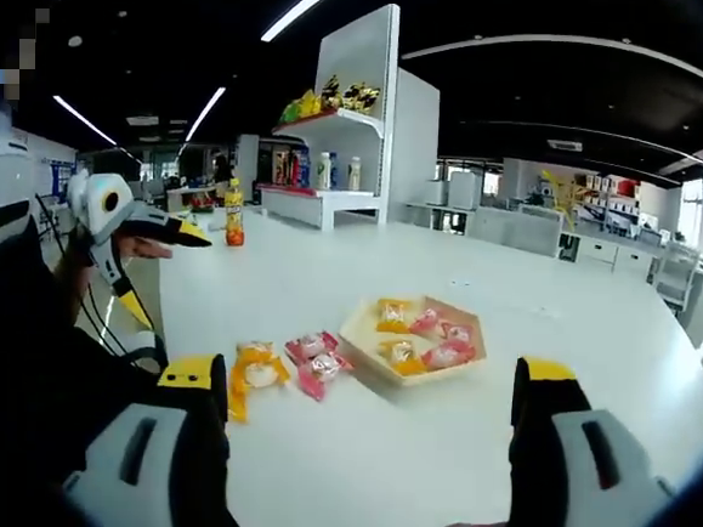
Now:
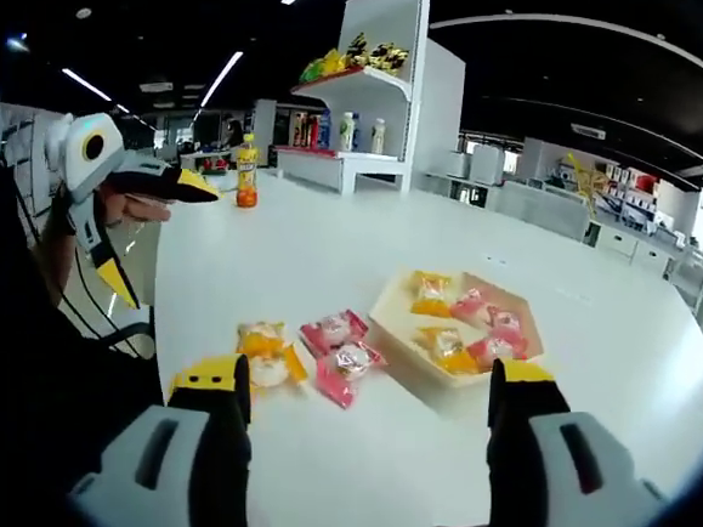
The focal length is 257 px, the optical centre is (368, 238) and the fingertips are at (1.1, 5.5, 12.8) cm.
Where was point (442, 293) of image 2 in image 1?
[401, 314]
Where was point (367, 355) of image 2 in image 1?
[336, 361]
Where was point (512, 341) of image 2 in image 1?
[460, 349]
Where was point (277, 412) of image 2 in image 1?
[267, 405]
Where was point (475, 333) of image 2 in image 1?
[427, 344]
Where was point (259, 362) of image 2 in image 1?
[253, 368]
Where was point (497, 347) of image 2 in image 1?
[443, 354]
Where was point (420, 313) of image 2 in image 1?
[382, 331]
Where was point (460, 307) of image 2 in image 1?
[418, 325]
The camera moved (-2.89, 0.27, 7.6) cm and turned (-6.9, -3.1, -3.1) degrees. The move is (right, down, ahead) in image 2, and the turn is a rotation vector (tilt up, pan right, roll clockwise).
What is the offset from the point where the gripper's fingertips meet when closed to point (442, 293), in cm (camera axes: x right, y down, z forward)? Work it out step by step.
Match in image 1: (401, 314)
Lens distortion: too large to triangulate
Depth by eye ≈ 31.8 cm
Right of the camera ≈ 9.7 cm
Down from the camera ≈ 7.2 cm
From the fingertips = (right, down, depth) - fingertips = (9.7, 7.2, 31.8) - (1.1, 5.5, 12.8) = (8.6, 1.7, 19.0) cm
Between the fingers? no
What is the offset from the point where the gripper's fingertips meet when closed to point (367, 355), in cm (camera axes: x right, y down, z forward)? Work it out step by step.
Match in image 1: (336, 361)
Lens distortion: too large to triangulate
Depth by eye ≈ 21.6 cm
Right of the camera ≈ 0.0 cm
Down from the camera ≈ 10.7 cm
From the fingertips = (right, down, depth) - fingertips = (0.0, 10.7, 21.6) - (1.1, 5.5, 12.8) = (-1.1, 5.2, 8.8) cm
Between the fingers? no
